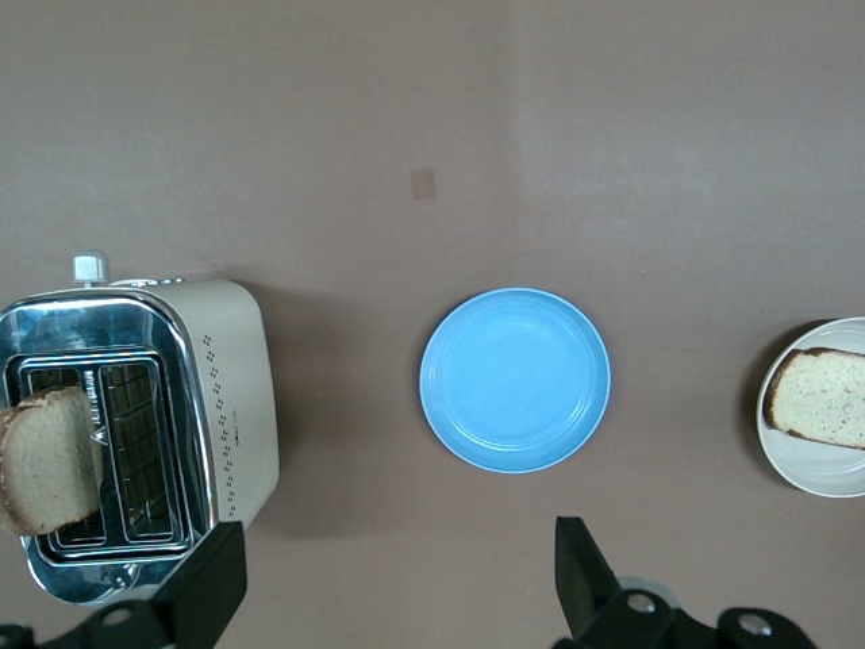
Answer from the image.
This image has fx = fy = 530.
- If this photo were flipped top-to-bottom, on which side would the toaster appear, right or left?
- left
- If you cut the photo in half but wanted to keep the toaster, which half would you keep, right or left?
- left
